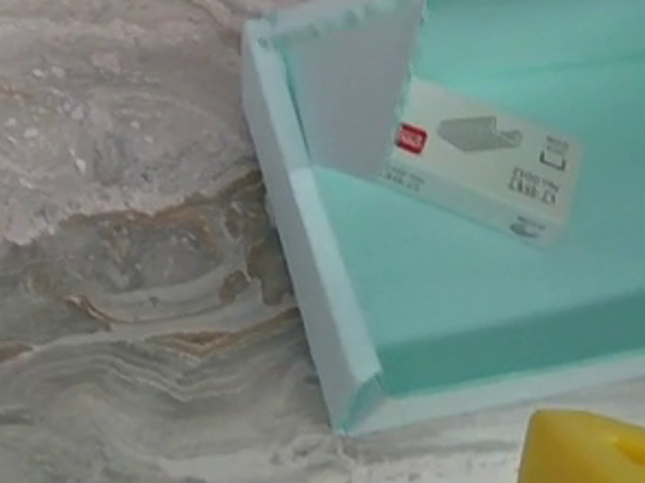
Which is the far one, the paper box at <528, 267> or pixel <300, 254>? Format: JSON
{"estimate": "paper box at <528, 267>"}

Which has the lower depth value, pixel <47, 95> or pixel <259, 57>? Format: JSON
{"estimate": "pixel <259, 57>"}

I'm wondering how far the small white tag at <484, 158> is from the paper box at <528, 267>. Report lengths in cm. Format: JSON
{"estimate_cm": 3.3}

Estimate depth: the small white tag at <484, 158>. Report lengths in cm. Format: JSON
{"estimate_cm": 25.1}

